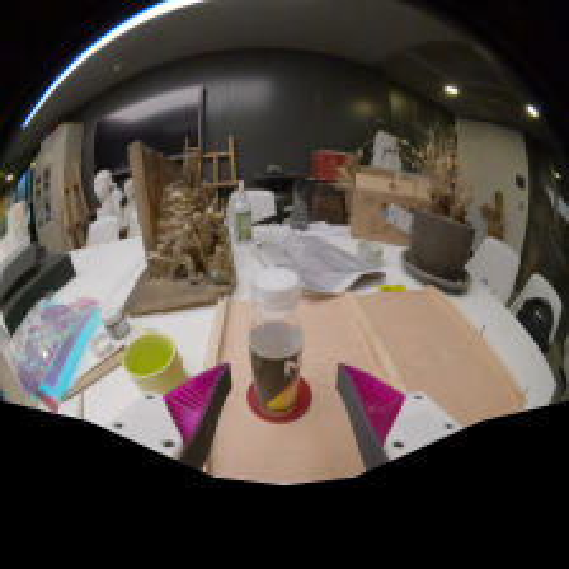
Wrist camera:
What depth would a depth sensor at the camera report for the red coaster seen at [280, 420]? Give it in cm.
24.5 cm.
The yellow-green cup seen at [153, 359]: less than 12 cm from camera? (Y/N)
N.
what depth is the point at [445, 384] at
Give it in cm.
26.5 cm.
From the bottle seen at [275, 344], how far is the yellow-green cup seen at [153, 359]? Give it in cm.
20.7 cm.
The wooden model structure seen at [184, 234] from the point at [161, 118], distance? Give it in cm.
226.0 cm.
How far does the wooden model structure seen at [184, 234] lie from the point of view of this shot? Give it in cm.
44.2 cm.
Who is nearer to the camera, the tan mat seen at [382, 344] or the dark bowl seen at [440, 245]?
The tan mat.
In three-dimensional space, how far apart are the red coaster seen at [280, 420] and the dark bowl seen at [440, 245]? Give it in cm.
57.0 cm.
